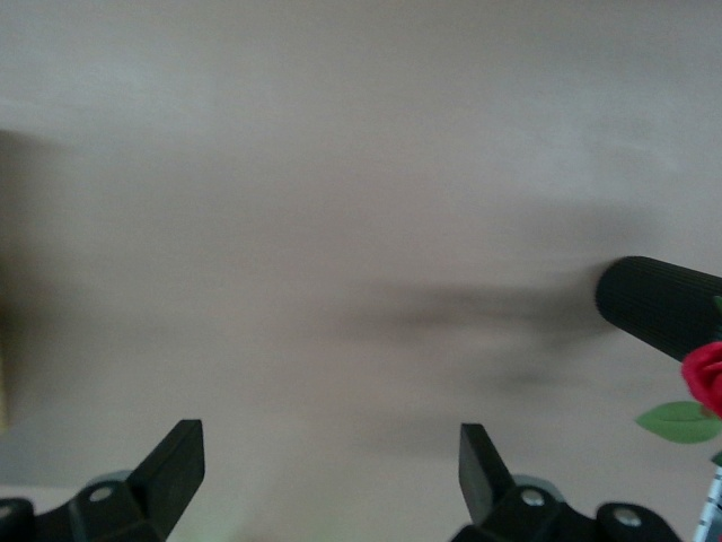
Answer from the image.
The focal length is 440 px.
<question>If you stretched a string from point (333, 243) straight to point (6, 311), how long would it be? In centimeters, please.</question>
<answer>The distance is about 42 centimeters.</answer>
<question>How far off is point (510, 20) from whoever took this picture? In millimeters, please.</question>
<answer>Close to 485 millimeters.</answer>
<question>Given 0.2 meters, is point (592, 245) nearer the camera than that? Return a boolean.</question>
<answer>false</answer>
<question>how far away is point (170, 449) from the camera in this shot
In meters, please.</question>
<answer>0.13 meters or so.</answer>
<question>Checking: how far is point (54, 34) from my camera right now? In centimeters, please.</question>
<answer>Around 47 centimeters.</answer>
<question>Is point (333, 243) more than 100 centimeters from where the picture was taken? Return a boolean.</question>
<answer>false</answer>
